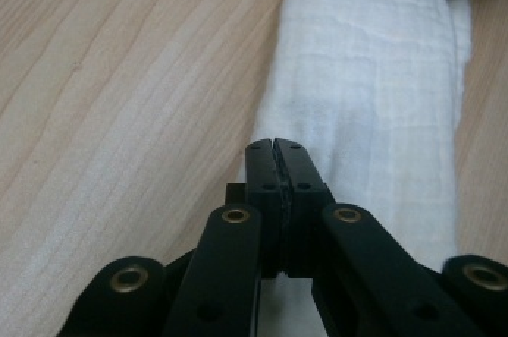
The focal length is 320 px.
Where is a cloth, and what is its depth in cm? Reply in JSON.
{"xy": [364, 91], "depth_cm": 11.7}
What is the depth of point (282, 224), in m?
0.082
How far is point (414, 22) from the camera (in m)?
0.136
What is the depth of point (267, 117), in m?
0.114
